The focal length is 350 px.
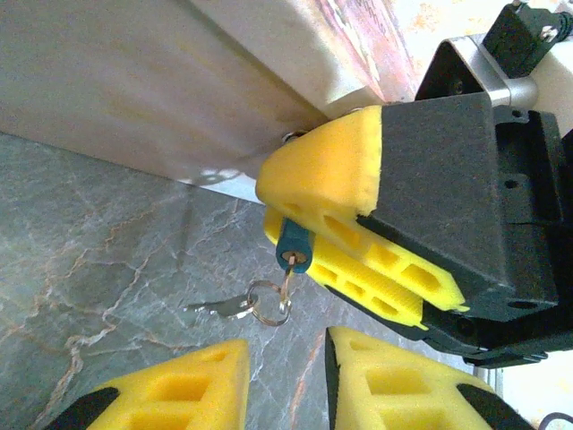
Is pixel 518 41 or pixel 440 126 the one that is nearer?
pixel 440 126

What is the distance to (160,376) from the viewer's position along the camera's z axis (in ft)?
0.224

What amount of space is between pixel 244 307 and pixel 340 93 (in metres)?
0.100

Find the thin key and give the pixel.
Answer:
[286, 276]

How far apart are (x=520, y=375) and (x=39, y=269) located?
0.795 metres

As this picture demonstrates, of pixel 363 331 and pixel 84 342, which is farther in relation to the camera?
pixel 363 331

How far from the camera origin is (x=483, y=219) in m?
0.083

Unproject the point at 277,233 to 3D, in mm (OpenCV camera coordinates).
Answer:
(-1, 6, 121)

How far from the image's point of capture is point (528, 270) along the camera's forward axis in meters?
0.086

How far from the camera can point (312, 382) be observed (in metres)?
0.179

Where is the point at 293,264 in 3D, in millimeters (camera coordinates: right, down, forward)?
(4, 16, 114)

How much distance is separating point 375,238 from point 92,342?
0.281ft

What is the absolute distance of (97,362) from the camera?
10.1 cm

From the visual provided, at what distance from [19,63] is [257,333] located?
128mm

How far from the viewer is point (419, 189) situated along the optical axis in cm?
8.7

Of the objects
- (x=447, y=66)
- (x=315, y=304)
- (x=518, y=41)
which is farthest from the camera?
(x=315, y=304)

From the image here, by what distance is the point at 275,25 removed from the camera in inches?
2.95

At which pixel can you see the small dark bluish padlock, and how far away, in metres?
[294,244], 0.109 metres

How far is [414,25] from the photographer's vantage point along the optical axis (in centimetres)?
68.0

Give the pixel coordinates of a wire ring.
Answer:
[268, 303]
